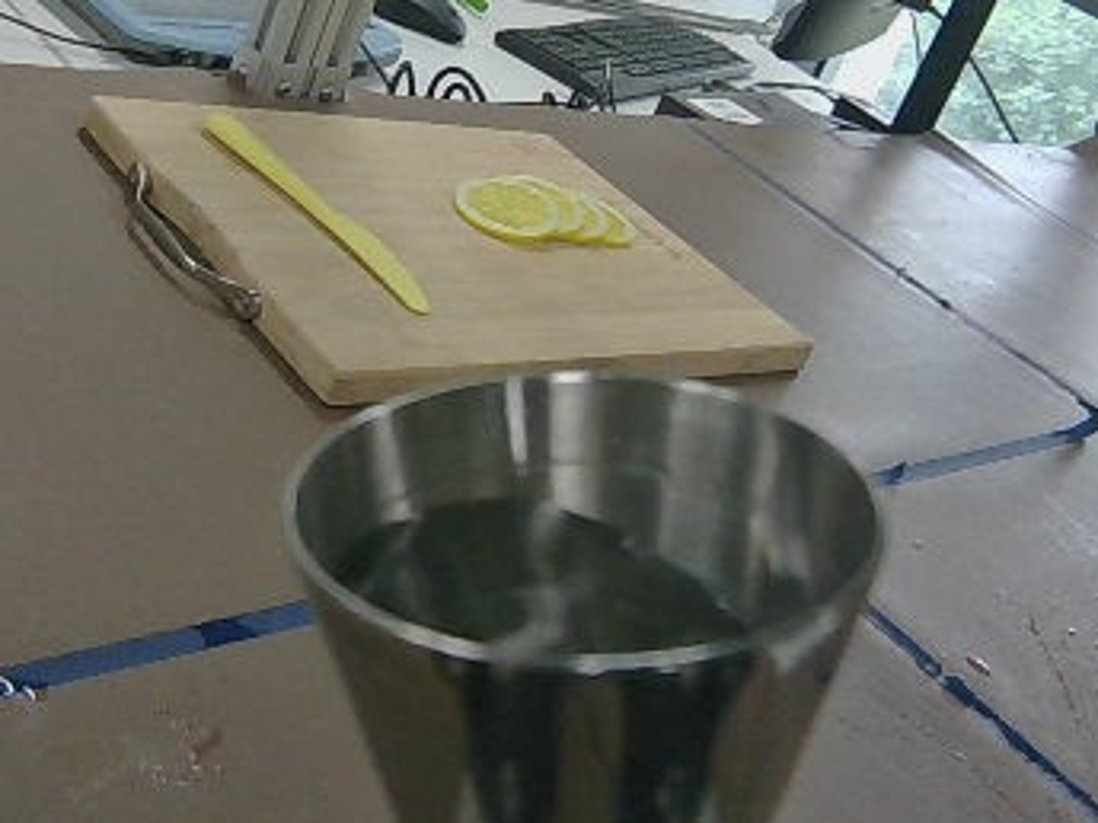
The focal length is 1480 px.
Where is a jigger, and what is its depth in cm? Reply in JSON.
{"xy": [582, 668], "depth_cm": 18.1}
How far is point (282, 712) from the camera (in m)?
0.436
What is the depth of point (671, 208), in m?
0.970
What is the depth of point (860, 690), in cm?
56.0
